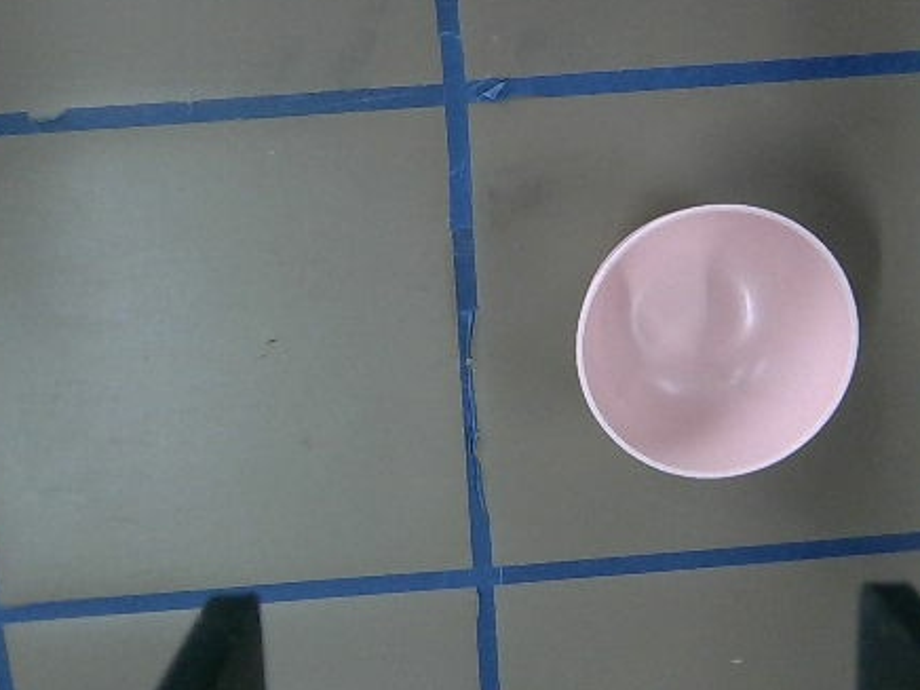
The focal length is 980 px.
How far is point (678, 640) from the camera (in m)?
0.50
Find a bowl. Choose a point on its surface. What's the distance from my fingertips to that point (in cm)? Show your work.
Where the fingertips would meet: at (554, 611), depth ≈ 16.0 cm
Bowl: at (718, 334), depth ≈ 46.3 cm
Forward = object depth - fingertip depth = 46.3 - 16.0 = 30.3 cm
Right of the fingertips ≈ 10.1 cm
Down from the fingertips ≈ -2.2 cm
Total distance = sqrt(forward^2 + right^2 + down^2) = sqrt(30.3^2 + 10.1^2 + (-2.2)^2) = 32.0 cm
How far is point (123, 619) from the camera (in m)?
0.48
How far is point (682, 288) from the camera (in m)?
0.46
